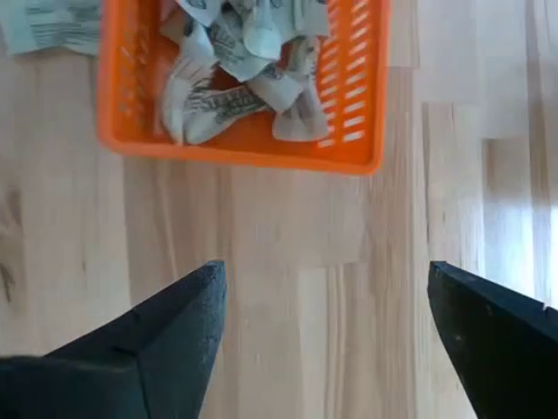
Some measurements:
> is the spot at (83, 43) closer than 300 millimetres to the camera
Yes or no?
yes
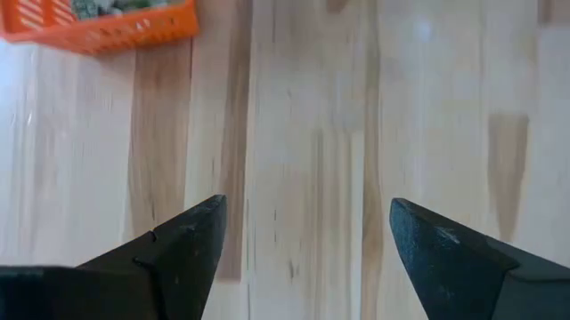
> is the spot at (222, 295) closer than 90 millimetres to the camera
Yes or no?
no
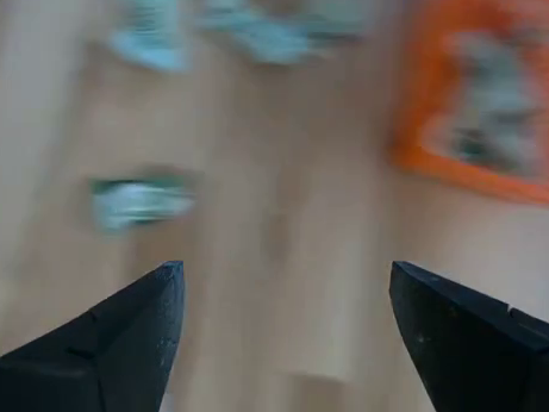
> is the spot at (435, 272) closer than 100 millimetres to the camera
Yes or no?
no
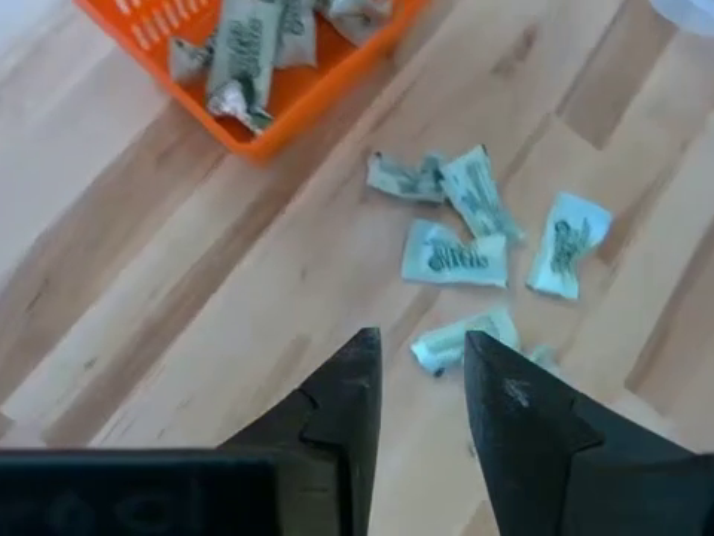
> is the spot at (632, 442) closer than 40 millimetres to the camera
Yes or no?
no
